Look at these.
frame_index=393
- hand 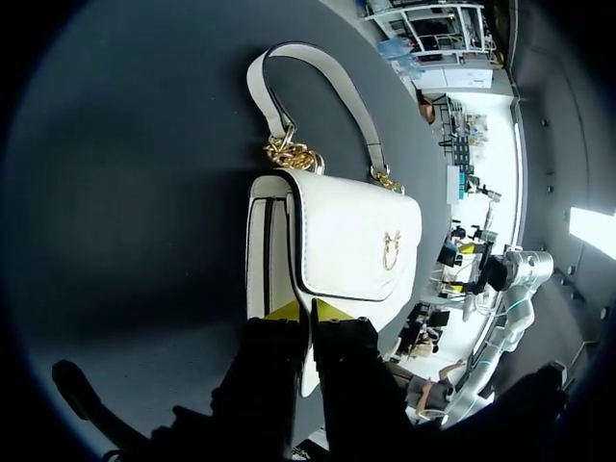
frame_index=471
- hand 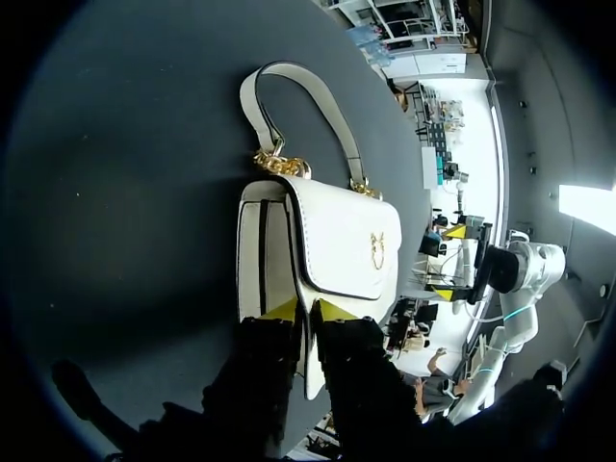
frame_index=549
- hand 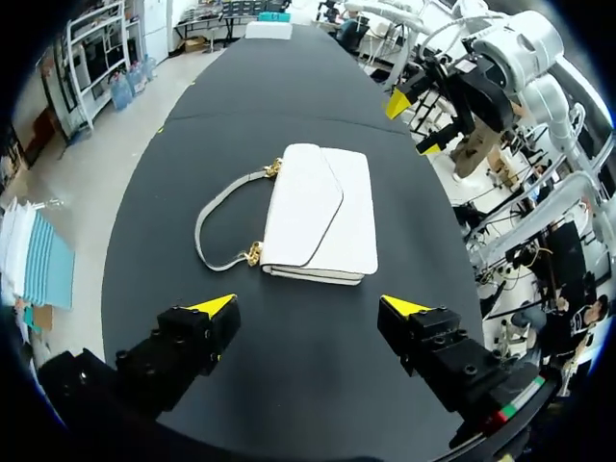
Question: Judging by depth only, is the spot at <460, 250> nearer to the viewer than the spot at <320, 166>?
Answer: No

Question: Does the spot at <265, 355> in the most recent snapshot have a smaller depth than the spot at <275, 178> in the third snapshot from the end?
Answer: No

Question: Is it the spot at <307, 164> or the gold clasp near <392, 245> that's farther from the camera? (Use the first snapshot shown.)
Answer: The gold clasp near <392, 245>

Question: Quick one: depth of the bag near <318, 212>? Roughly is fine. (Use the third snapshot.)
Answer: Around 254 millimetres

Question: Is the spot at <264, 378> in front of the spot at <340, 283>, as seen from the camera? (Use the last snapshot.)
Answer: Yes

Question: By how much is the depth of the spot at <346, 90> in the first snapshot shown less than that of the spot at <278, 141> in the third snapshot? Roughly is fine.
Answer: 214 millimetres

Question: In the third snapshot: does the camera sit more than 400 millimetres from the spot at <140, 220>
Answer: No

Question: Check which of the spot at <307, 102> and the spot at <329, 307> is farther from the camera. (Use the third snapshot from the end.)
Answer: The spot at <307, 102>

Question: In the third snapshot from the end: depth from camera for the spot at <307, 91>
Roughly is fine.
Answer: Around 146 millimetres

